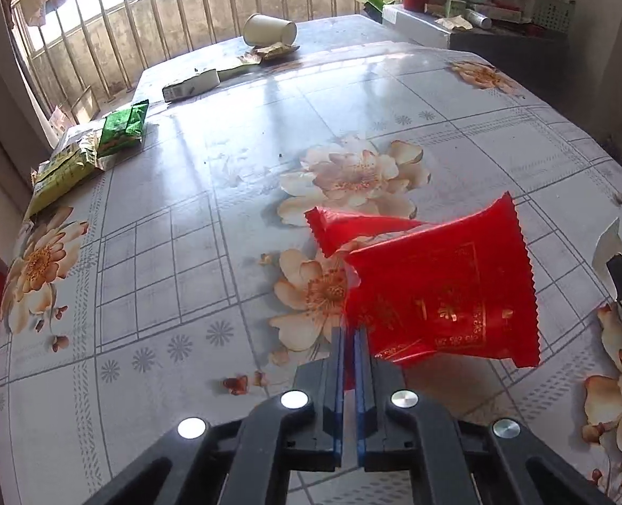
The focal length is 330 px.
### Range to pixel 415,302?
about 112 millimetres

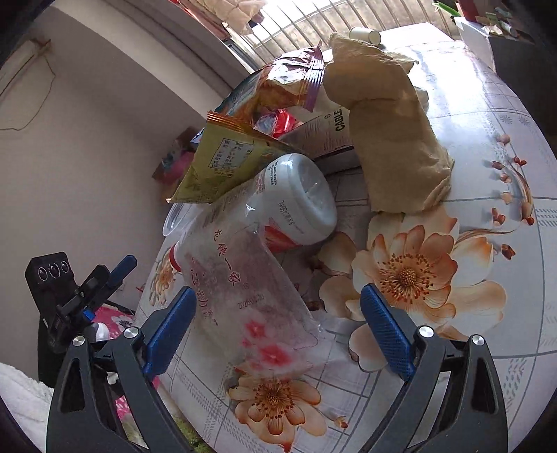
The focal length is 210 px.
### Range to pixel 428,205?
about 114 millimetres

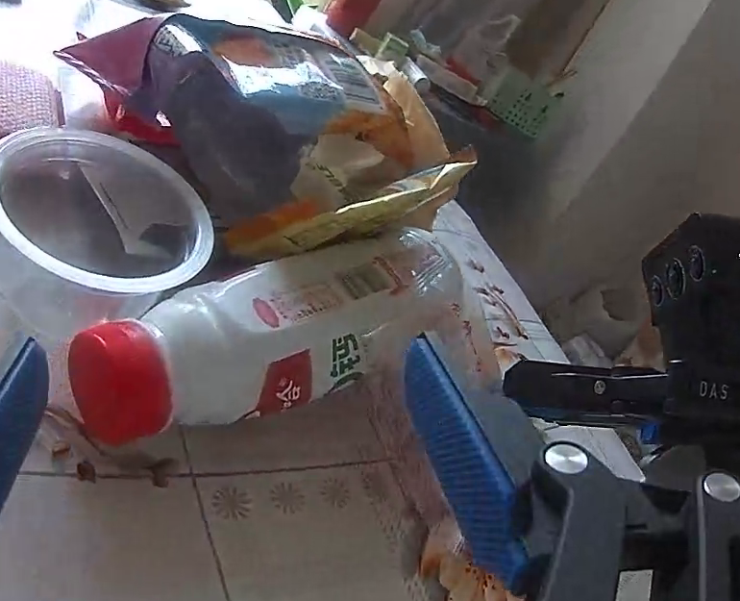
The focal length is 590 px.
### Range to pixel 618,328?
about 1637 millimetres

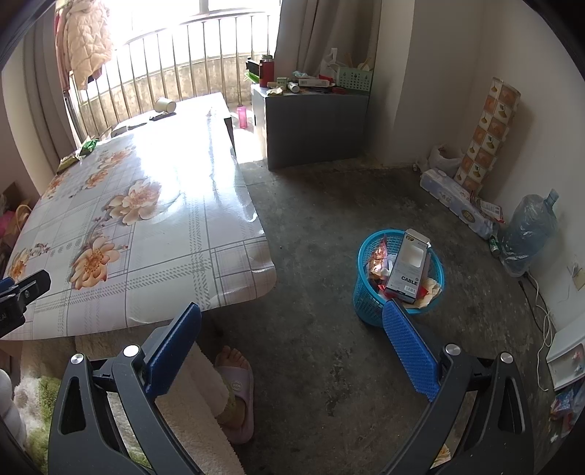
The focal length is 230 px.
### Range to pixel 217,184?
about 283 millimetres

